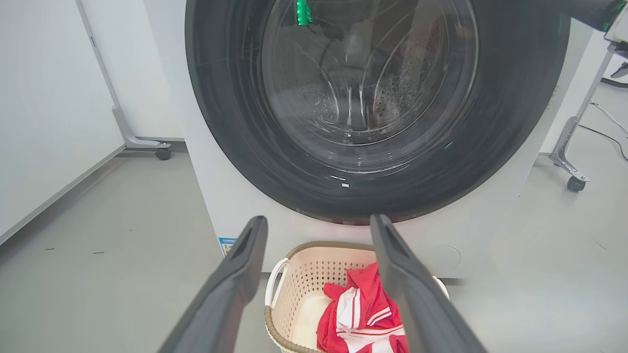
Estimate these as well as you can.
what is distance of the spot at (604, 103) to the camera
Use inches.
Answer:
65.2 in
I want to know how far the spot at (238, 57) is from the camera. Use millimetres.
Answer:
356 mm
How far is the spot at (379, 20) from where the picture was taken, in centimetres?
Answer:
34.2 cm
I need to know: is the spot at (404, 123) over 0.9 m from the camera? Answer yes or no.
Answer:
No
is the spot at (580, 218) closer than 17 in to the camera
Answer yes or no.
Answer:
No
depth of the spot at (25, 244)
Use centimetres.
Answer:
70.3 cm
